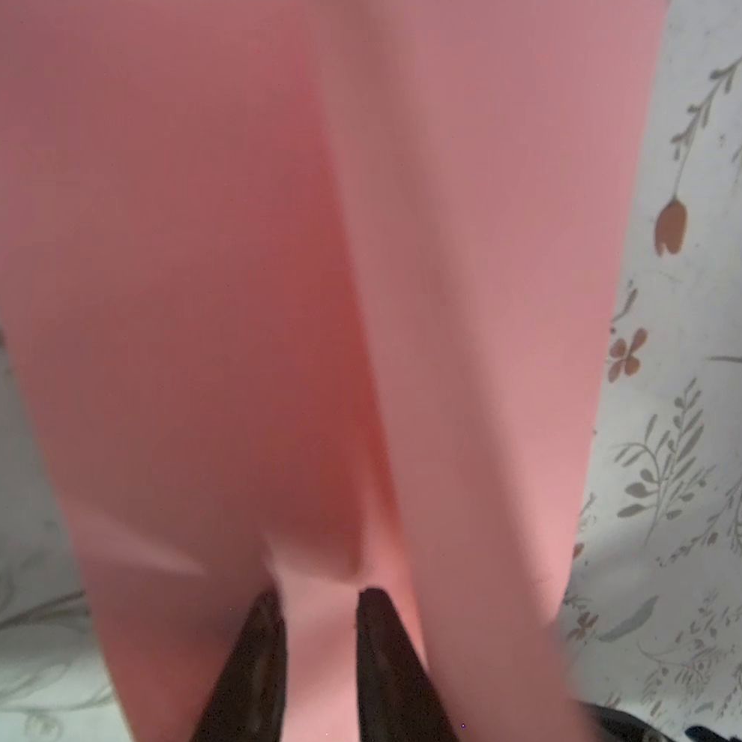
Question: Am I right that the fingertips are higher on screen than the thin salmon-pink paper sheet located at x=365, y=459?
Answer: no

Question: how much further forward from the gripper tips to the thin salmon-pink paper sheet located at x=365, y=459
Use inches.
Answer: 0.3

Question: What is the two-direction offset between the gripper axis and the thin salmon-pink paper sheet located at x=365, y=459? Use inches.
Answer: 0.3 right; 1.2 up

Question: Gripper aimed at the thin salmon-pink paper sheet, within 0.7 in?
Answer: no

